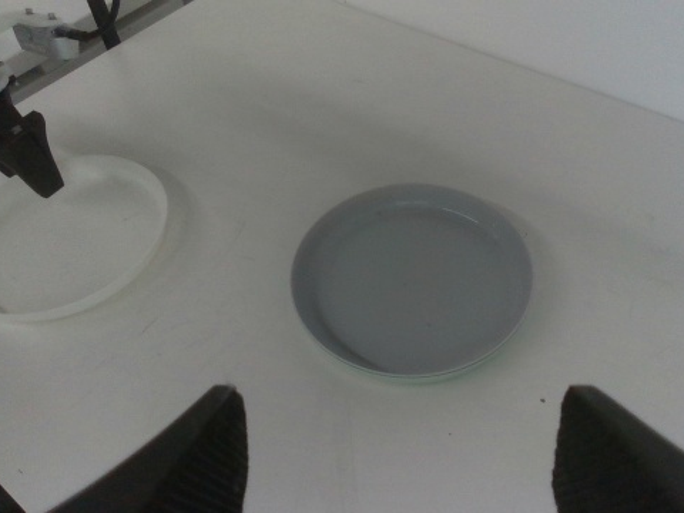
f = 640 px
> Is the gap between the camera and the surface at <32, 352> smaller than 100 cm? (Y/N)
Y
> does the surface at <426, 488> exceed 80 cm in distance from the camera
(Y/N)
N
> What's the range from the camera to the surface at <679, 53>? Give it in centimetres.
Looks like 58.1 cm.
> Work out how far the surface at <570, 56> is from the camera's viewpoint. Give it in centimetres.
It's 64.9 cm away.
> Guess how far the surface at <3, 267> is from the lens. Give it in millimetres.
576 mm, roughly.
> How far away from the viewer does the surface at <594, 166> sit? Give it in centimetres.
56.2 cm.
